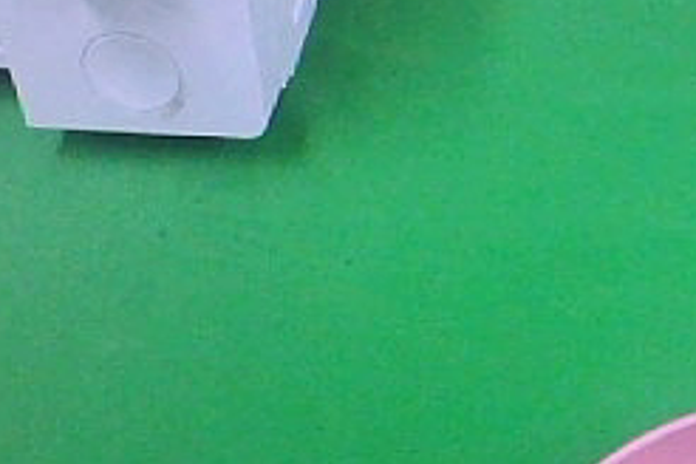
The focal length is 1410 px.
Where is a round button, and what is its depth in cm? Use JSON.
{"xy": [128, 69], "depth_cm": 50.7}
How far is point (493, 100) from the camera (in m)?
0.56
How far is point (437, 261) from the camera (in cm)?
49.5
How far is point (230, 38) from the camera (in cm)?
49.4
